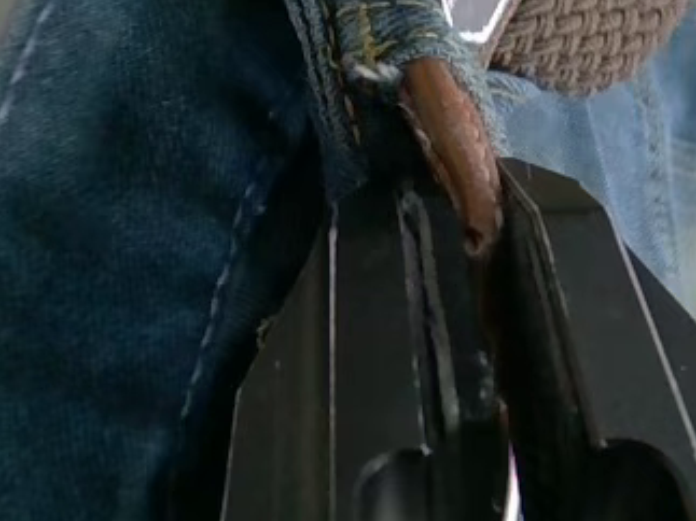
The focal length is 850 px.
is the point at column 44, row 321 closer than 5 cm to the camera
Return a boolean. false
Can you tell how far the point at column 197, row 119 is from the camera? about 10.8 cm
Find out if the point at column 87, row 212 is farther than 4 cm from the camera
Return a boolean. true
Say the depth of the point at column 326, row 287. about 7.0 cm
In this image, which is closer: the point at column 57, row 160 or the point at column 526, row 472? the point at column 526, row 472
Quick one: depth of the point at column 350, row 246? about 7.3 cm
